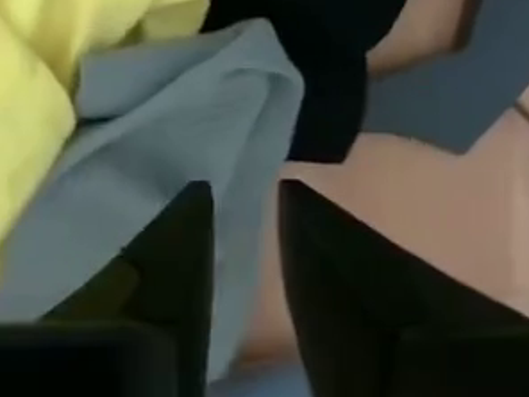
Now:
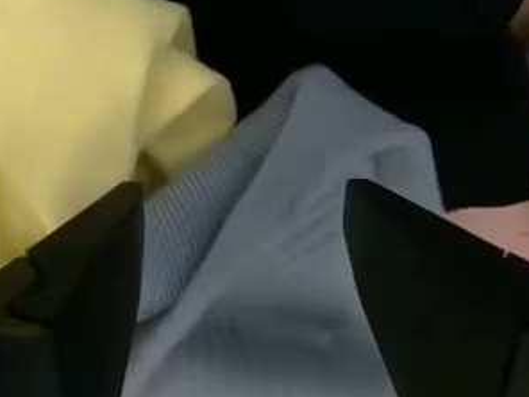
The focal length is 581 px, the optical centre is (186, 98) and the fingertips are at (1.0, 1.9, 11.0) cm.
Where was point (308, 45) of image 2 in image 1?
[265, 6]
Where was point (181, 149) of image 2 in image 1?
[162, 29]
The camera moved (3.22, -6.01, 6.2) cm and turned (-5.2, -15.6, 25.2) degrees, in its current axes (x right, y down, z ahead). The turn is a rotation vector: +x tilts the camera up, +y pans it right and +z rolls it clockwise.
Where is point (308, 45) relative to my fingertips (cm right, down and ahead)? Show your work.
In image 1: (265, 6)
Lens distortion: small
Corrected for the turn = (265, 6) rotated by (5.2, 15.6, -25.2) degrees = (370, -119)
Shift in y = -119 - 45 = -164 px
Pixels from centre = -119 - 98 = -217 px
Depth = (focal length * move down - pixels from centre * move ahead) / shift = (581 * (-6.01) - (-217) * 6.2) / (-164) = (-3491.81 - (-1345.4)) / (-164) = -2146.41 / (-164) = 13.1 cm
Right of the camera = (x - centre x) * depth / focal length = (308 - 186) * 13.1 / 581 = 2.8 cm
Down from the camera = (y - centre y) * depth / focal length = (45 - 98) * 13.1 / 581 = -1.2 cm
From the fingertips = (right, down, depth) - fingertips = (2.8, -1.2, 13.1) - (1.0, 1.9, 11.0) = (1.8, -3.1, 2.1) cm
Between the fingers? no
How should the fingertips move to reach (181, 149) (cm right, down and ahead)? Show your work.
In image 1: (162, 29)
Lens distortion: small
Corrected for the turn = (162, 29) rotated by (5.2, 15.6, -25.2) degrees = (278, -43)
Shift in y = -43 - 149 = -192 px
Pixels from centre = -43 - 98 = -141 px
Depth = (focal length * move down - pixels from centre * move ahead) / shift = (581 * (-6.01) - (-141) * 6.2) / (-192) = (-3491.81 - (-874.2)) / (-192) = -2617.61 / (-192) = 13.6 cm
Right of the camera = (x - centre x) * depth / focal length = (181 - 186) * 13.6 / 581 = -0.1 cm
Down from the camera = (y - centre y) * depth / focal length = (149 - 98) * 13.6 / 581 = 1.2 cm
From the fingertips = (right, down, depth) - fingertips = (-0.1, 1.2, 13.6) - (1.0, 1.9, 11.0) = (-1.1, -0.7, 2.6) cm
Between the fingers? no
